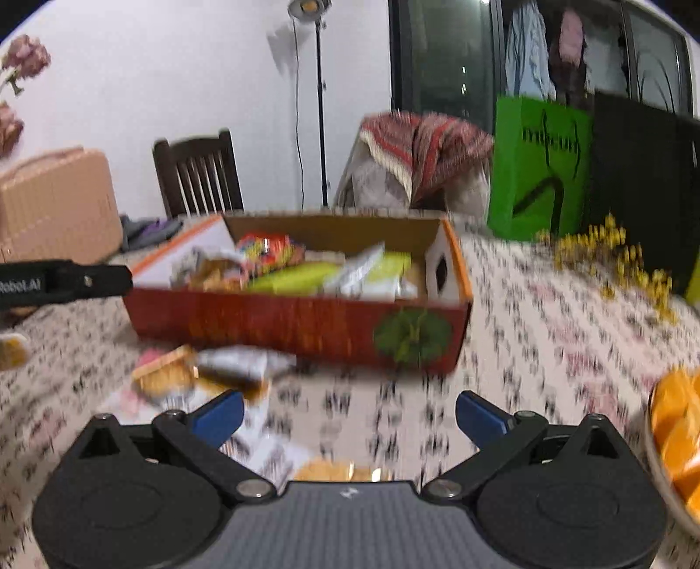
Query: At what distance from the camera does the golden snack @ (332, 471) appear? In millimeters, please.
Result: 181 millimeters
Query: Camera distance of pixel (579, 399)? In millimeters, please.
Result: 219 millimeters
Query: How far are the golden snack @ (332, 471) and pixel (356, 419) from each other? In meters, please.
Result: 0.050 meters
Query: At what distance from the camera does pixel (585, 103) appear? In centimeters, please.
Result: 184.4 centimeters
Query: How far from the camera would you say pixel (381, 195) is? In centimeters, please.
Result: 107.1 centimeters
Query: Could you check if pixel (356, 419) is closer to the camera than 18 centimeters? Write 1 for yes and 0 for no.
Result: 0
